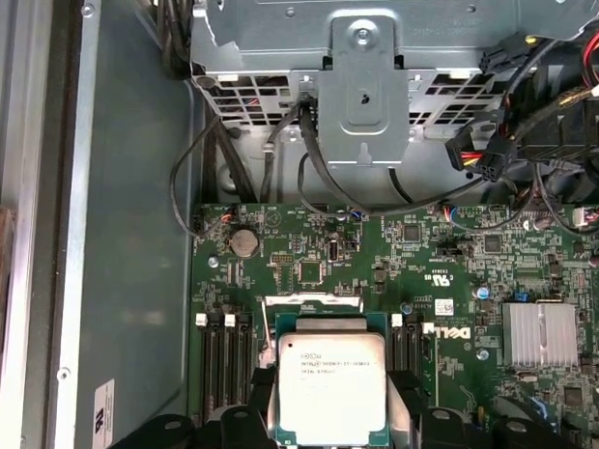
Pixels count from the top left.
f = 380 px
Please report the distance between the lens and the green motherboard at [374, 270]. Measure in centimetres. Tell me briefly.
Answer:
About 27.9 cm from the camera.
Please report the distance between the lens and the spot at [141, 20]. Measure in centimetres. Tell me briefly.
Answer:
About 20.4 cm from the camera.
Please report the distance between the lens and the spot at [522, 271]. Measure in centimetres. Tell me briefly.
Answer:
About 27.4 cm from the camera.
